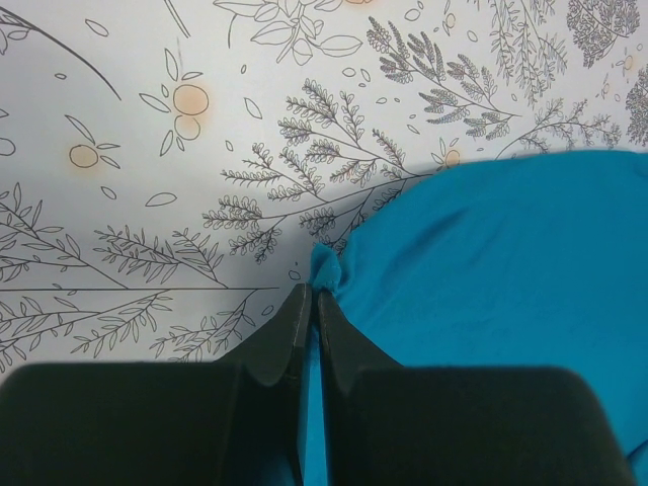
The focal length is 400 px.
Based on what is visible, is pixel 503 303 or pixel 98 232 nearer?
pixel 98 232

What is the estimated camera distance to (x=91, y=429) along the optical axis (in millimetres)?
30

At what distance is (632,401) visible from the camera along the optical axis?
411 millimetres

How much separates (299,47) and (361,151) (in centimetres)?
5.3

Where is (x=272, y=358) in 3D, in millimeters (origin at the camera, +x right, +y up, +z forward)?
(-9, -22, 80)

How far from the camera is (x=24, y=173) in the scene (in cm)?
13.0

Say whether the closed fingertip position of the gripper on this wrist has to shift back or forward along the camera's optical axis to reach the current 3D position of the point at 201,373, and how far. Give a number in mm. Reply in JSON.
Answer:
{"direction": "back", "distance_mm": 117}

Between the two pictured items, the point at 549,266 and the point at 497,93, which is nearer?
the point at 497,93

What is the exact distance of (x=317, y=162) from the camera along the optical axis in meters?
0.178

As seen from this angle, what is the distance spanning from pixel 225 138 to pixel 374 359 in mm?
111

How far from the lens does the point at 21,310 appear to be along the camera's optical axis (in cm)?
14.0

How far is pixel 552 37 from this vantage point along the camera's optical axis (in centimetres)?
22.4

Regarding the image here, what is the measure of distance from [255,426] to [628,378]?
480 millimetres

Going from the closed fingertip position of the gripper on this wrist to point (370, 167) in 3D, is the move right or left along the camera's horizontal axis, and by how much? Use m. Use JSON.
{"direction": "right", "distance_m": 0.027}

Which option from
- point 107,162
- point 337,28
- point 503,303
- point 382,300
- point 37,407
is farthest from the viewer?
point 503,303

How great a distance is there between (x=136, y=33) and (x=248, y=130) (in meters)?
0.050

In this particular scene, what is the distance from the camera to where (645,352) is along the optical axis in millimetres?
383

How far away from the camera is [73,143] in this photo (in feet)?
0.437

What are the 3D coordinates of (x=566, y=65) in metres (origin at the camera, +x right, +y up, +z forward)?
(0.151, 0.109, 0.236)

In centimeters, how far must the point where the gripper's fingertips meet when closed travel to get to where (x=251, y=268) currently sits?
4.0

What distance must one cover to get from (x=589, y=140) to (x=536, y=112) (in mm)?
65

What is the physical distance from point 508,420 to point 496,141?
22.8cm

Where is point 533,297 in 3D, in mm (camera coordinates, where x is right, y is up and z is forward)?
(156, -36, 283)

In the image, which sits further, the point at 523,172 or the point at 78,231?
the point at 523,172

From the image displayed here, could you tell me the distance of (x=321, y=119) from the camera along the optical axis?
17.3cm

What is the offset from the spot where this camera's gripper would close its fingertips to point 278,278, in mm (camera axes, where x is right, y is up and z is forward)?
(-16, 3, 36)

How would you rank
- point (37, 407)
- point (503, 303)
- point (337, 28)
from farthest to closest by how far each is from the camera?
point (503, 303) > point (337, 28) > point (37, 407)
